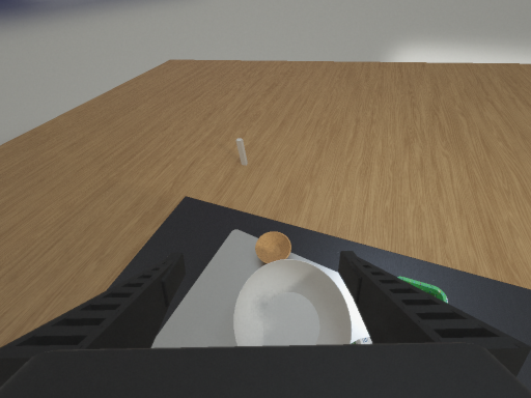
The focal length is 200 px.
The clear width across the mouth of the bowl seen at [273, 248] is 8.5 cm.
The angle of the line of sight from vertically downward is 41 deg.
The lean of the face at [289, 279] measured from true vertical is 40 deg.
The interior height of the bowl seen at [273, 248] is 2.3 cm.
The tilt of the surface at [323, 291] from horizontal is 54 deg.
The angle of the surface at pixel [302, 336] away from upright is 90 deg.
